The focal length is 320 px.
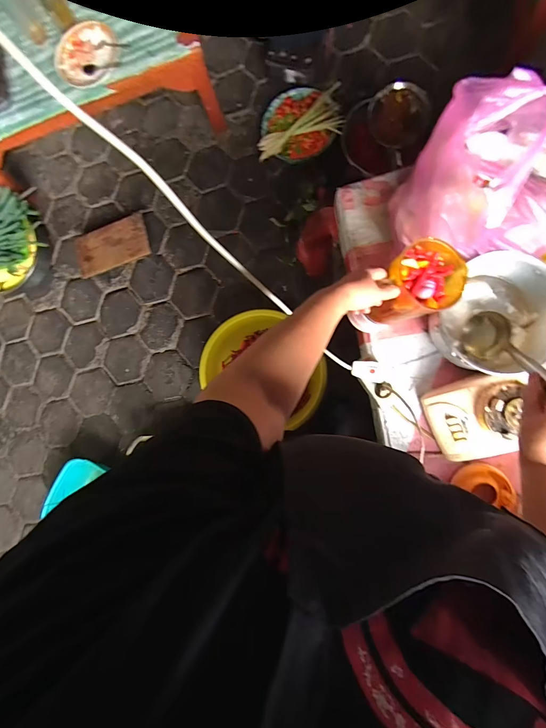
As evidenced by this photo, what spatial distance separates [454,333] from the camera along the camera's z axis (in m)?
0.692

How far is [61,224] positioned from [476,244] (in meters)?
1.652

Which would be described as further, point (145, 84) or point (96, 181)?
point (96, 181)

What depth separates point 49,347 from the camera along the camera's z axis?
145.0 centimetres

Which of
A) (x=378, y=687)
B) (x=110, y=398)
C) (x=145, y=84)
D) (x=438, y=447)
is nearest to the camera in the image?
(x=378, y=687)

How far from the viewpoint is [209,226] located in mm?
1385

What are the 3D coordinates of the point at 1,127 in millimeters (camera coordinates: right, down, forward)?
(-939, -816, 1123)

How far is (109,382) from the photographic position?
1.384m

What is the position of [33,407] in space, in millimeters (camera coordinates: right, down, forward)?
(-1087, 197, 1472)

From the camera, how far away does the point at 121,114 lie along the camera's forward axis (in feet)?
4.637

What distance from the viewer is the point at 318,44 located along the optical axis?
119.6 centimetres

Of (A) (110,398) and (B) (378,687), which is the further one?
(A) (110,398)

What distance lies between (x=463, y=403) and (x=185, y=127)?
1549 mm

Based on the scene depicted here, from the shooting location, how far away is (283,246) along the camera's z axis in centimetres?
126.1

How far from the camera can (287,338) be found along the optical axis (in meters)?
0.364

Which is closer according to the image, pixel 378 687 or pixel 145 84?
pixel 378 687

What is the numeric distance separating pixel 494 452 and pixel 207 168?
153.3 centimetres

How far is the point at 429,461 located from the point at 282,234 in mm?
979

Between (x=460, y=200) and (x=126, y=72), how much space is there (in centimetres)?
116.5

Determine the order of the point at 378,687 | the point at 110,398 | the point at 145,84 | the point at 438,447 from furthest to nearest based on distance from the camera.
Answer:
the point at 110,398, the point at 145,84, the point at 438,447, the point at 378,687

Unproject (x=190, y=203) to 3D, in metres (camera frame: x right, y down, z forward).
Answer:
(-0.351, -0.682, 1.377)

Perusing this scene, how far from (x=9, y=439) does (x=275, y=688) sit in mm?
1814

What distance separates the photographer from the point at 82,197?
4.819ft
